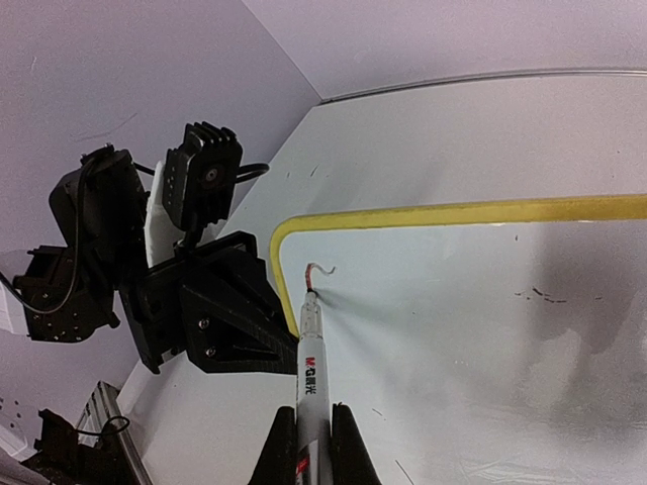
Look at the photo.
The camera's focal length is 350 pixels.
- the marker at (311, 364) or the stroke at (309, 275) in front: The marker.
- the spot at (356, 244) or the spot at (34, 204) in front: The spot at (356, 244).
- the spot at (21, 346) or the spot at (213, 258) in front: The spot at (213, 258).
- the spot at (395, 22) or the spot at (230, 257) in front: The spot at (230, 257).
